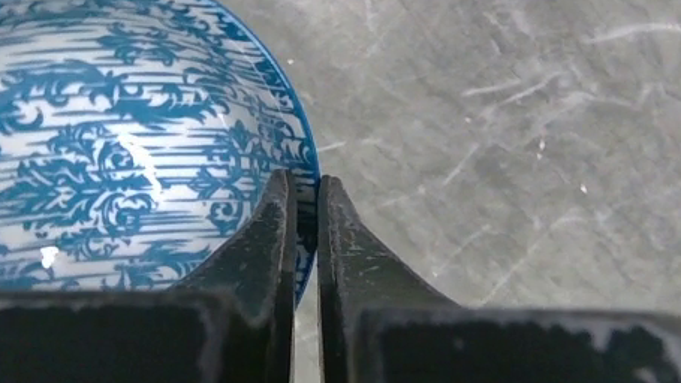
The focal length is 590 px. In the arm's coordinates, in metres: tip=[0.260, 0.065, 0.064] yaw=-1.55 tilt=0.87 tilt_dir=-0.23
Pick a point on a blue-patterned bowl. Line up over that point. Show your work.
Blue-patterned bowl: pixel (65, 120)
Where the gripper would land: (279, 164)
Gap right in the picture ≈ -0.065 m
Gap up in the picture ≈ 0.017 m
Picture right, in the arm's axes = (cos(yaw), sin(yaw)) = (cos(-1.55), sin(-1.55)) = (0.021, -1.000)
Picture up, in the arm's axes = (-sin(yaw), cos(yaw)) = (1.000, 0.021)
Move = gap right × picture right + gap up × picture up = -0.065 × (0.021, -1.000) + 0.017 × (1.000, 0.021) = (0.016, 0.065) m
Target = tip + move = (0.260, 0.065) + (0.016, 0.065) = (0.276, 0.130) m
Length of the move = √(0.016² + 0.065²) = 0.067 m
Lined up before moving (within 0.02 m)? 0.067 ≥ 0.02, so no
